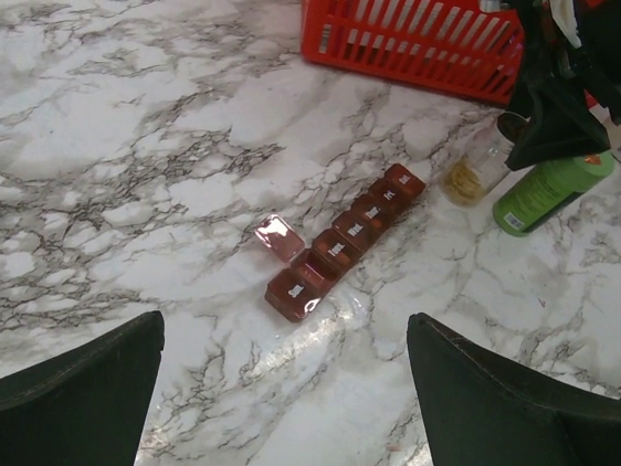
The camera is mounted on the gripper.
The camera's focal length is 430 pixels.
Query: What distance lies between the bottle seen at column 480, row 170 and the tips of the gripper?
[a] 65.6 cm
[b] 34.4 cm
Result: b
